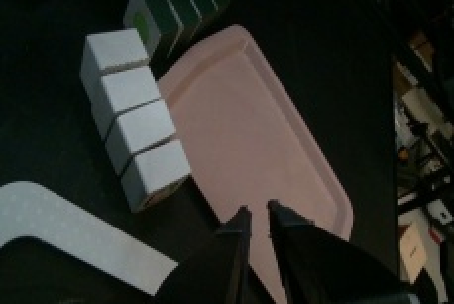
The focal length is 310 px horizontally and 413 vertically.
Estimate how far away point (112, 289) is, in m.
0.182
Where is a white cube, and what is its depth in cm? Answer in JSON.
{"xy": [123, 48], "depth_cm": 20.5}
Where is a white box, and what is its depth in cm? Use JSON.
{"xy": [153, 175], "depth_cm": 19.4}
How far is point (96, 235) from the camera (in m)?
0.170
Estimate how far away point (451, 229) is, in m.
1.928
